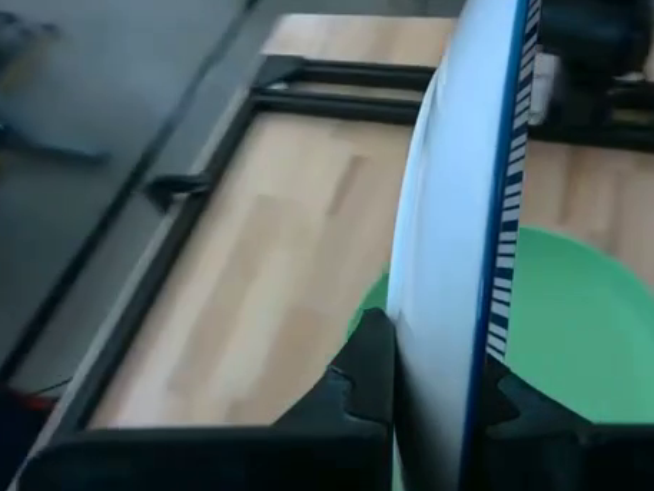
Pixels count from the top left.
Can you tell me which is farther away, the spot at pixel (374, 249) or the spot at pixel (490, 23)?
spot at pixel (374, 249)

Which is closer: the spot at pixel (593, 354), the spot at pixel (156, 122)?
spot at pixel (593, 354)

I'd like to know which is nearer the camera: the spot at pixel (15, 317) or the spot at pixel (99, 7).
spot at pixel (15, 317)

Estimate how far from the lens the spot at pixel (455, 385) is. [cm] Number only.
6.7

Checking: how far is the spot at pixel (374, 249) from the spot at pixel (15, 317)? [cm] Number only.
165.8

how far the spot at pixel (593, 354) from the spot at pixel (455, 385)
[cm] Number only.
33.4

